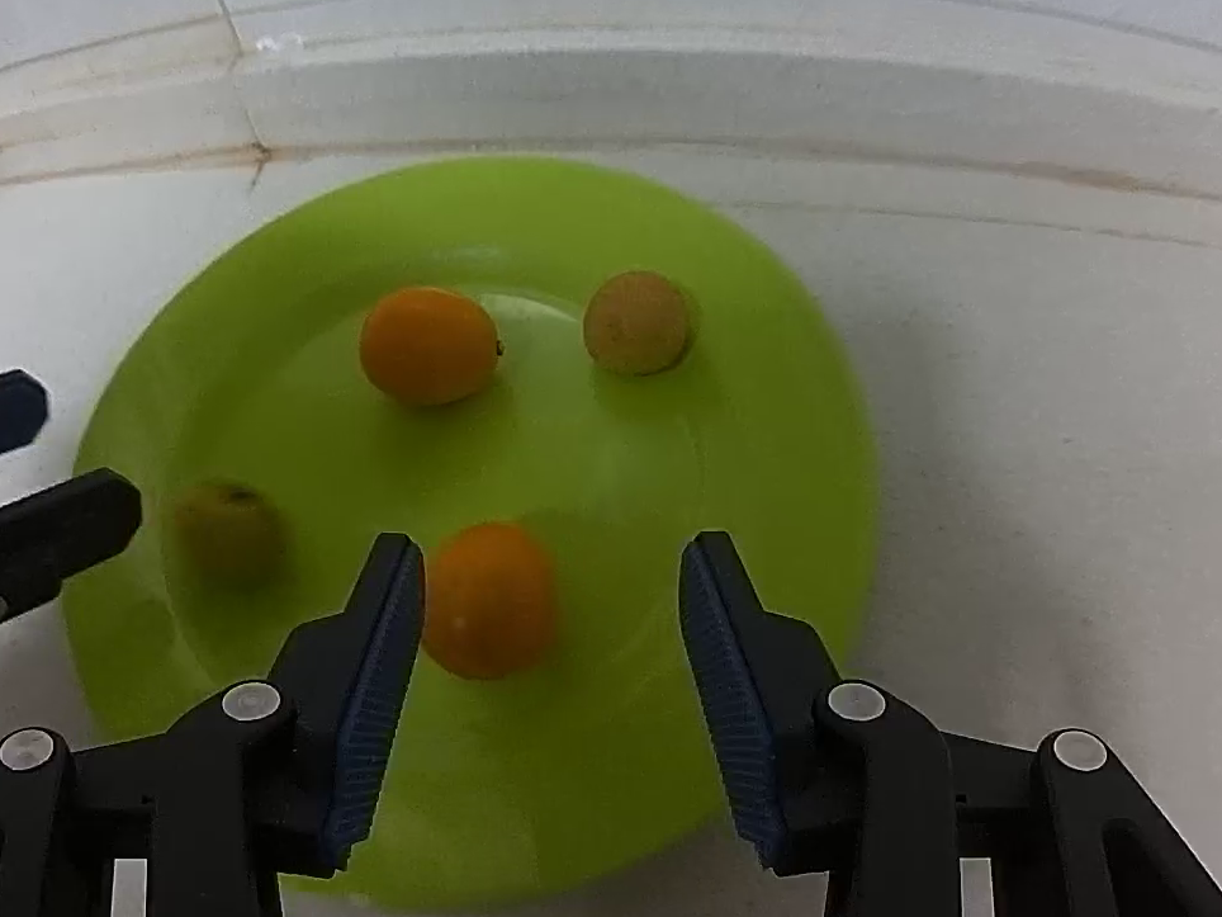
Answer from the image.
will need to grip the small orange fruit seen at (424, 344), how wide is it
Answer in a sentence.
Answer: The span of the small orange fruit seen at (424, 344) from edge to edge is 3.7 cm.
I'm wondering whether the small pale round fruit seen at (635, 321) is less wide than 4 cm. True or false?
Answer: true
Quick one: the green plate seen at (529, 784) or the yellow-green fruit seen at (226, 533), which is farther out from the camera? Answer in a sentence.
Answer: Of the pair the yellow-green fruit seen at (226, 533) and the green plate seen at (529, 784), the one farther out is the yellow-green fruit.
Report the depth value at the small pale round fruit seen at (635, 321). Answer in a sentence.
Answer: The distance from the camera to the small pale round fruit seen at (635, 321) is 19.9 cm.
